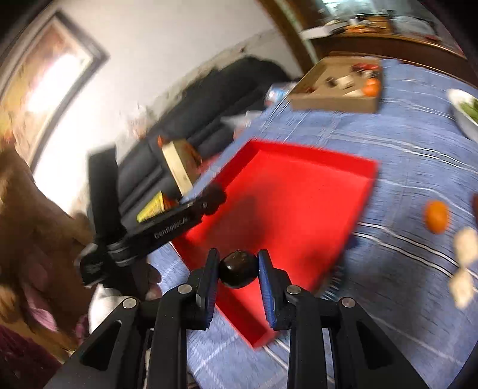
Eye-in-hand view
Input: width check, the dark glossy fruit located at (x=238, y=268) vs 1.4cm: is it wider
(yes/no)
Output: Yes
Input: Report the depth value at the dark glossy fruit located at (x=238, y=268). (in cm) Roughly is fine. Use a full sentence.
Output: From the viewpoint of this photo, the dark glossy fruit located at (x=238, y=268) is 11cm away.
